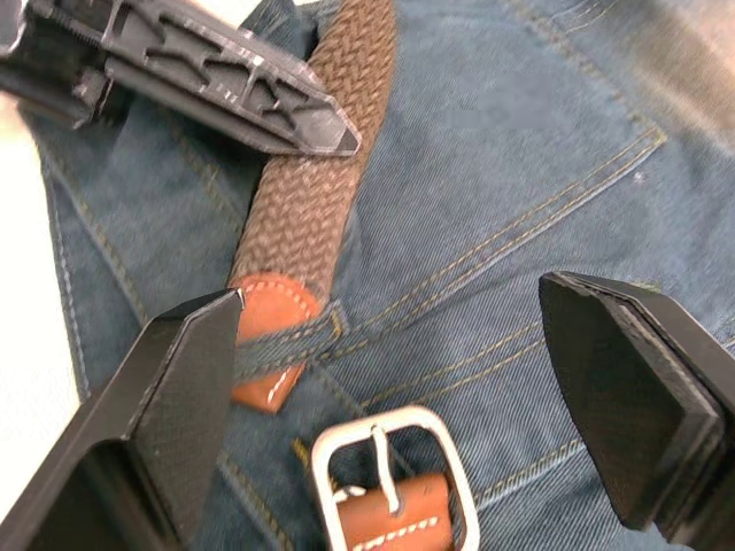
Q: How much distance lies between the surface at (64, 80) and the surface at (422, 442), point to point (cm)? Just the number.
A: 14.9
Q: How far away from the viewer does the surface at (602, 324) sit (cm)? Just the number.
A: 7.5
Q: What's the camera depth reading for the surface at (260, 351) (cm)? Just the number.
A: 13.5
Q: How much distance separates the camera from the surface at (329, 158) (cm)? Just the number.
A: 15.3
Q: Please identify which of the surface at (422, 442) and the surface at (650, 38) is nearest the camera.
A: surface at (422, 442)
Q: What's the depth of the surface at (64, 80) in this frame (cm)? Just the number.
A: 12.7
